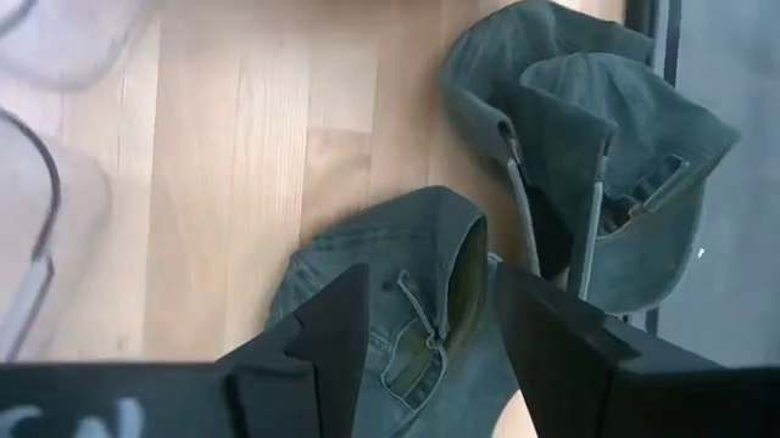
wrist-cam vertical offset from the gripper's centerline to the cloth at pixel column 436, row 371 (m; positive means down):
0.17
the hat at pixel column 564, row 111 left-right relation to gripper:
right
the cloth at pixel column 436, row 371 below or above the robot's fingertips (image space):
below
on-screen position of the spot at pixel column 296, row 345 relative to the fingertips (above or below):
below
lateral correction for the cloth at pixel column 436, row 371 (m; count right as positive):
0.03
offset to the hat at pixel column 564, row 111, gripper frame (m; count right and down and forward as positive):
(0.10, -0.03, 0.17)
